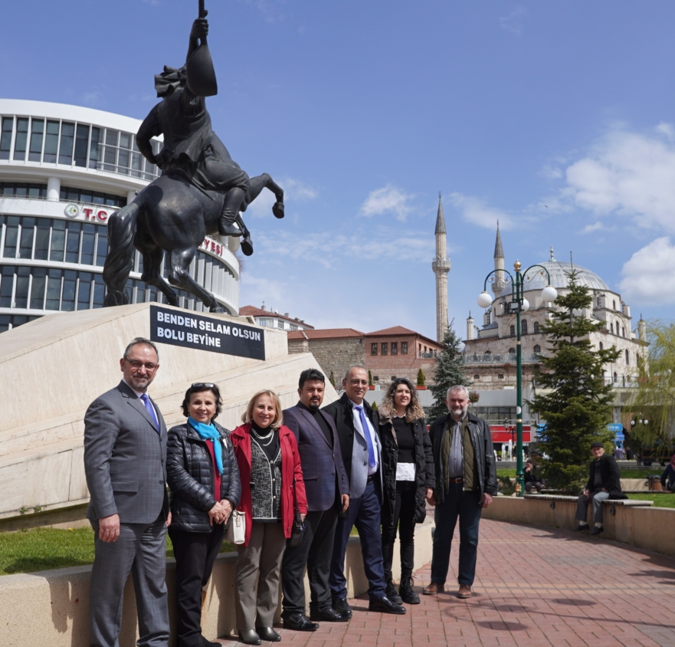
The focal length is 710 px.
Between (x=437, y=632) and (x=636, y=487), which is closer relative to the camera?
(x=437, y=632)

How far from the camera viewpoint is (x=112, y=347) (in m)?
9.08

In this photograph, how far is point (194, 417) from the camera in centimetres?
452

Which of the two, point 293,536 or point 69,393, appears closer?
point 293,536

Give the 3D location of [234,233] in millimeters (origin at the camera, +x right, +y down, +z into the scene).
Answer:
(-1590, -1394, 11062)

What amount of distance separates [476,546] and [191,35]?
7108mm

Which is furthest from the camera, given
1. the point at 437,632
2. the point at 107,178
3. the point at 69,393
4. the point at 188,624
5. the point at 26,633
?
the point at 107,178

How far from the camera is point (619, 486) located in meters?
11.7

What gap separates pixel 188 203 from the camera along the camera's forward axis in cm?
1017

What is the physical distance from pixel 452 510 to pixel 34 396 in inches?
187

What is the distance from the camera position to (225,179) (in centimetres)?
1083

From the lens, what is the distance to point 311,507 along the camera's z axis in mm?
5270

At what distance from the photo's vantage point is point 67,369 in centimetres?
848

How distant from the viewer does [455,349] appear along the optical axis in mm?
41500

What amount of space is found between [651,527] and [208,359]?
664cm

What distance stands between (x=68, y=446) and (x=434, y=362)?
235ft

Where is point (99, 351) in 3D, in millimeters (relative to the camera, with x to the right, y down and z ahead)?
(-2974, 350, 8945)

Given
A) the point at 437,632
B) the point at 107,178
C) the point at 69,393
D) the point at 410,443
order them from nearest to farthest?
1. the point at 437,632
2. the point at 410,443
3. the point at 69,393
4. the point at 107,178

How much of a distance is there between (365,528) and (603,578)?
3339 millimetres

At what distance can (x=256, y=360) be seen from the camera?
1126 cm

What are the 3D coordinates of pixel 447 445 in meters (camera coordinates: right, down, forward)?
(1.03, 1.14, 6.68)

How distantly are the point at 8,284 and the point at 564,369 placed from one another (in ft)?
95.9
